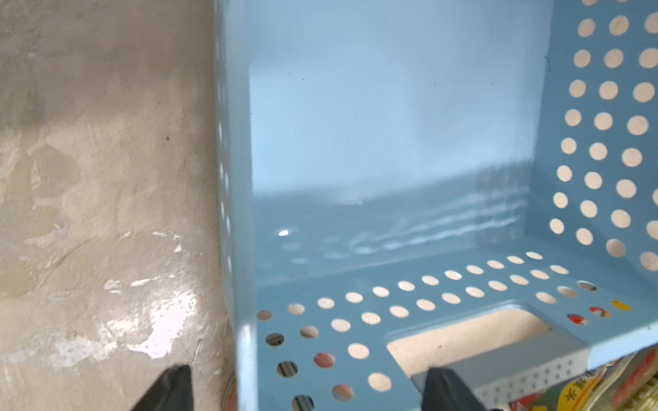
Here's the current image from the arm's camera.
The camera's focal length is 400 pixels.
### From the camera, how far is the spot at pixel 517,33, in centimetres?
approximately 22 cm

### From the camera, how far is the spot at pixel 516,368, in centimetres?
approximately 16 cm

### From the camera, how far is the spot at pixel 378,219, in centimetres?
approximately 21 cm

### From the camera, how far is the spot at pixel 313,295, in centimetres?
approximately 19 cm

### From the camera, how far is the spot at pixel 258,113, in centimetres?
approximately 17 cm

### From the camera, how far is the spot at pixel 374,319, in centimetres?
approximately 18 cm

